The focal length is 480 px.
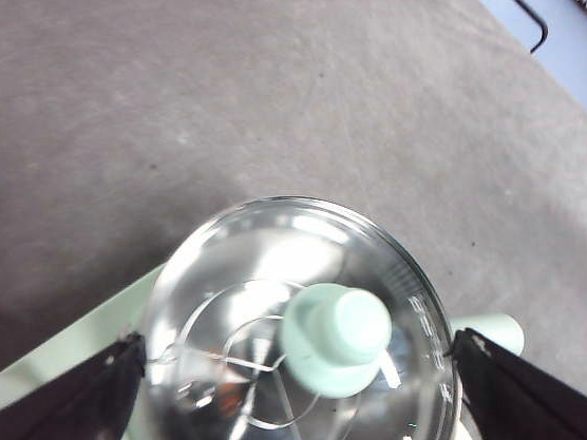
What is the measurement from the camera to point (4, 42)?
40.1 cm

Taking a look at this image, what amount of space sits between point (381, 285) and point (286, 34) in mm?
366

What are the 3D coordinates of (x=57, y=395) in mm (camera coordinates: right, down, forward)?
(-44, 33, 90)

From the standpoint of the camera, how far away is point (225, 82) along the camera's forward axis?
470mm

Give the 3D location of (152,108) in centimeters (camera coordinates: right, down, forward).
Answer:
(-12.3, -9.8, 42.5)

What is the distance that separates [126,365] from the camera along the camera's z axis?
0.362 feet

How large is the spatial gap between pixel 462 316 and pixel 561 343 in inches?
4.72

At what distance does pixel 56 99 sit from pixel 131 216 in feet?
0.39

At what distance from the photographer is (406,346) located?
251 millimetres

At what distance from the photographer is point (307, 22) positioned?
1.834ft

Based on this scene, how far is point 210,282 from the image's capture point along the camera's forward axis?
0.24 meters

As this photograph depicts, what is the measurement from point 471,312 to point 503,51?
43.4cm

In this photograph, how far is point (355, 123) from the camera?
51.2 cm

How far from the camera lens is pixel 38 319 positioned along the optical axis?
12.47 inches

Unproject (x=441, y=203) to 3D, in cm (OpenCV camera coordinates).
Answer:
(15.8, -1.8, 50.9)

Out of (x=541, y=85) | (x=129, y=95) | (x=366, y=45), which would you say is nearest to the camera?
(x=129, y=95)

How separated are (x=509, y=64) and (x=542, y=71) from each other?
66 mm

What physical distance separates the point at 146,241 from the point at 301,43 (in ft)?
0.97

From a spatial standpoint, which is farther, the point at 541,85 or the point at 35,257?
the point at 541,85

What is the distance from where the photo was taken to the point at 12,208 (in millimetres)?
343

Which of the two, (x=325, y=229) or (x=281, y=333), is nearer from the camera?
(x=281, y=333)

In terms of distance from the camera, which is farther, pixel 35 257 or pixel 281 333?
pixel 35 257

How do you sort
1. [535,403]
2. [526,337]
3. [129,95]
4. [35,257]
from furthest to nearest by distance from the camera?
1. [526,337]
2. [129,95]
3. [35,257]
4. [535,403]
